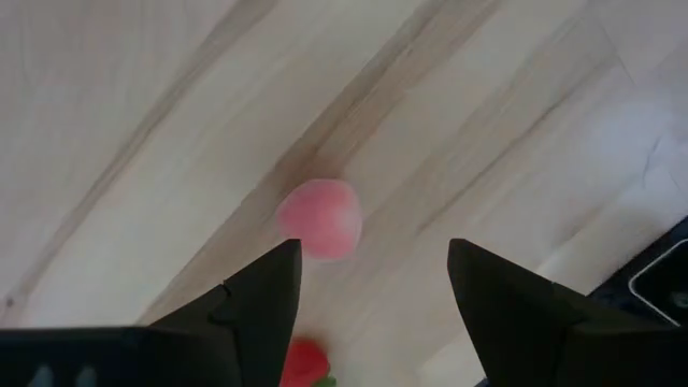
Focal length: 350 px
Does the pink ball measure wider than 60 millimetres across? Answer yes or no. -> no
If I'm looking through this camera, how far away is the pink ball (mm)? -> 138 millimetres
Can you tell how far the red strawberry is from the camera (mm)? -> 175 millimetres
